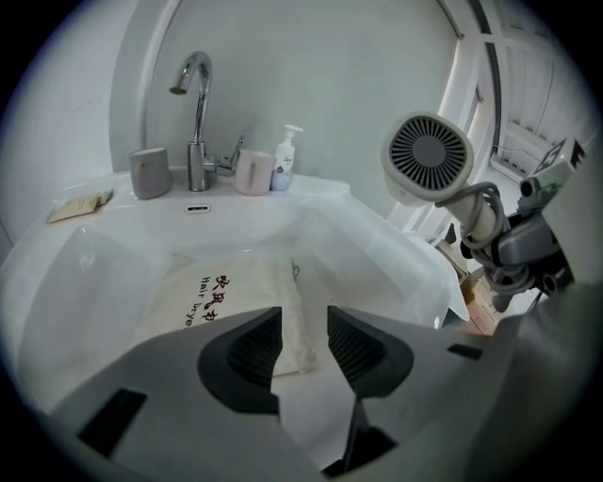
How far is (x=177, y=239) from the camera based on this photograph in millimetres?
257

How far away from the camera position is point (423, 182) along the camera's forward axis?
8.4 centimetres

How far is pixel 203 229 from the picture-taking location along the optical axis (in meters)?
0.28

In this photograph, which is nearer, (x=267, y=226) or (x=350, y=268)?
(x=350, y=268)

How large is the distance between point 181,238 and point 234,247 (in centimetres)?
12.6

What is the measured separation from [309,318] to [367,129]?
79.1 cm

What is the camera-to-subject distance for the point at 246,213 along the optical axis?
0.32m

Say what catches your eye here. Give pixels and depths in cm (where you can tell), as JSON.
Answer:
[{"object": "pump bottle", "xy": [285, 157], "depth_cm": 31.7}, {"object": "pale cup", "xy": [252, 173], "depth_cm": 27.3}, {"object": "grey cup", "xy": [149, 173]}, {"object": "faucet", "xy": [197, 168], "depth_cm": 23.9}]

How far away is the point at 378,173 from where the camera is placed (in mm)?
751

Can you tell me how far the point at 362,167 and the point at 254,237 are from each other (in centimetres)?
65.8

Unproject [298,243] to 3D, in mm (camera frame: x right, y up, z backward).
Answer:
(-19, -13, -405)

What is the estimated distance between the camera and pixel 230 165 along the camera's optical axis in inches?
10.55

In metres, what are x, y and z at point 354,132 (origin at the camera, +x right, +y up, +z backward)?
(0.225, 0.482, -0.531)

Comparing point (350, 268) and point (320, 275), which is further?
point (320, 275)

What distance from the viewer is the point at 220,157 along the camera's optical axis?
0.832 ft

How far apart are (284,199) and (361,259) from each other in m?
0.23

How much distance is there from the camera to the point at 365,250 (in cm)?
28.7

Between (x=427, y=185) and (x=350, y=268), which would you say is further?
(x=350, y=268)
